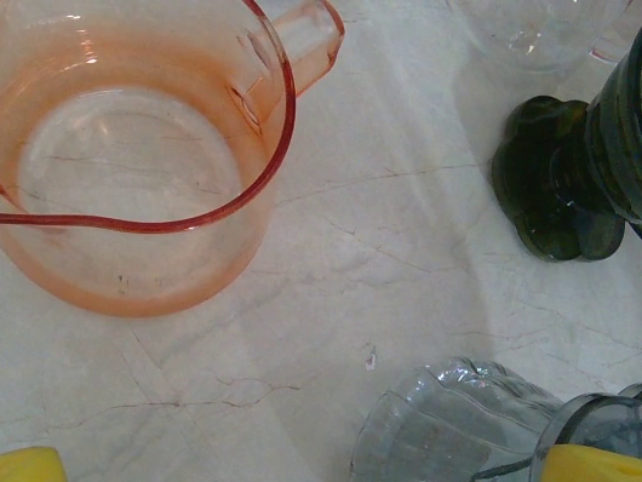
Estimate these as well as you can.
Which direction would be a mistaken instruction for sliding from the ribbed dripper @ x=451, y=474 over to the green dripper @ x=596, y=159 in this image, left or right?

left

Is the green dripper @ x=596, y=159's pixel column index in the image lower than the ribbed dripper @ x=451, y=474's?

no

